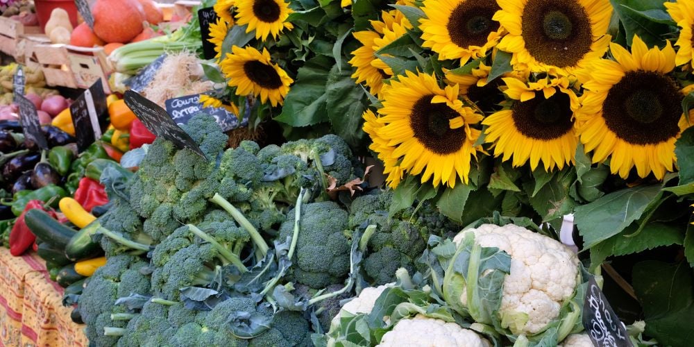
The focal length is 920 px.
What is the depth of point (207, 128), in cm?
148.3
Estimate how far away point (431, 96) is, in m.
1.245
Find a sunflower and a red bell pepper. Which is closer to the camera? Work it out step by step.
Sunflower: pixel (425, 130), depth ≈ 125.7 cm
Red bell pepper: pixel (23, 231), depth ≈ 186.8 cm
Comparison: 125.7 < 186.8
Closer to the camera: sunflower
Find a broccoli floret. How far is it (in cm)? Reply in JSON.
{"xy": [395, 233], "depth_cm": 137.2}
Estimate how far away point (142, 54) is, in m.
2.387
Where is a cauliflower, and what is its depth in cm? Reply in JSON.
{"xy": [529, 275], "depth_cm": 115.5}
